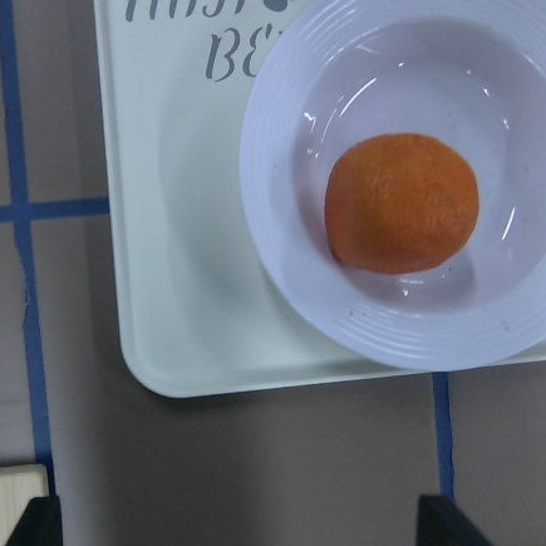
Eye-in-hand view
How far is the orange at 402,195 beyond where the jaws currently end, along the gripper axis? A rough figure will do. 11 cm
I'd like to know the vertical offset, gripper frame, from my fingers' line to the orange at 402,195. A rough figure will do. up by 10 cm
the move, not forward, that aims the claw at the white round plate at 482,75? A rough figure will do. right by 15 cm / up by 17 cm
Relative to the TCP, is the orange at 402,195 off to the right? yes
